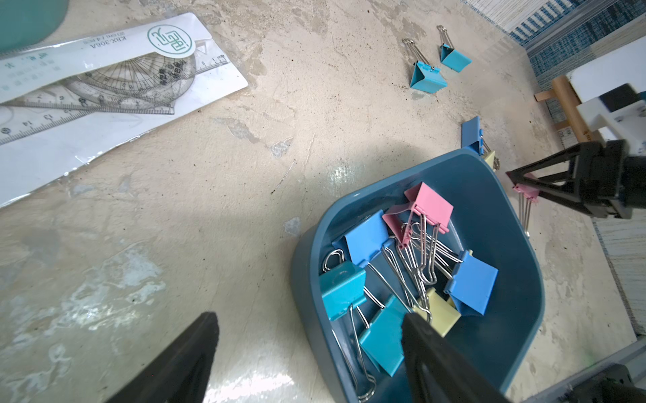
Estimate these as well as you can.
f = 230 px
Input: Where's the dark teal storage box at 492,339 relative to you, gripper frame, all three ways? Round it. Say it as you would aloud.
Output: Sixteen centimetres to the right, eleven centimetres down and six centimetres forward.
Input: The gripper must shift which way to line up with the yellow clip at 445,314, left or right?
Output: Right.
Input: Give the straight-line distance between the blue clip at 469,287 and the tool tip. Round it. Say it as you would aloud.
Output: Nineteen centimetres.
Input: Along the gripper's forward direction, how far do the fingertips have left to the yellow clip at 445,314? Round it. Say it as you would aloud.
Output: Eight centimetres.
